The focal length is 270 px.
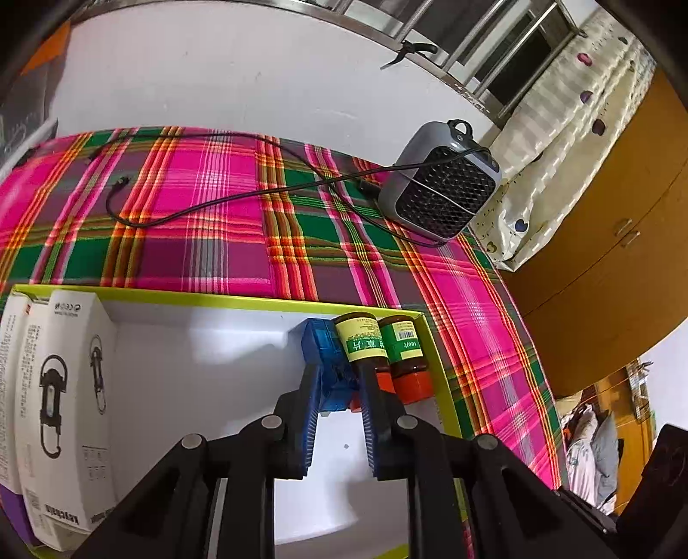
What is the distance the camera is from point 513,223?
63.4 centimetres

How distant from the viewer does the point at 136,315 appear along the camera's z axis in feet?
0.37

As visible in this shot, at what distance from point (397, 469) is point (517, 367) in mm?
290

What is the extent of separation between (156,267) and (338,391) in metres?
0.14

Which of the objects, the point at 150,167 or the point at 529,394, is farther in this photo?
the point at 529,394

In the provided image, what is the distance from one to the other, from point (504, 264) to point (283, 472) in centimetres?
84.6

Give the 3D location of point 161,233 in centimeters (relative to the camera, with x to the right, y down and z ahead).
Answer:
(-13.4, -5.0, 15.8)

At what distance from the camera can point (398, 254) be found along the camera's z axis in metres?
0.27

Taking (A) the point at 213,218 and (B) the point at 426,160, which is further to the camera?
(B) the point at 426,160

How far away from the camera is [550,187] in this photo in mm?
536

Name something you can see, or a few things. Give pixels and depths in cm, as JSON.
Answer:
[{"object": "green-label bottle", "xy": [402, 348], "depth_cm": 16.0}, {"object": "yellow-label bottle", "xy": [361, 348], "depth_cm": 14.6}, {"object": "tray", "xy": [215, 297], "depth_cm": 12.2}]

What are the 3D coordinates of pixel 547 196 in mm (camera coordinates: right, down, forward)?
(606, -308, 553)

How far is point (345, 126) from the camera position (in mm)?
480

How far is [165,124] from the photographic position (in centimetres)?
33.0

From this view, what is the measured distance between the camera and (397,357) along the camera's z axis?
0.16 m

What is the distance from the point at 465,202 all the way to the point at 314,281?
0.19 metres

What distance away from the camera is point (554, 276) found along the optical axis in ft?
2.54

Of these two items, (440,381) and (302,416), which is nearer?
(302,416)
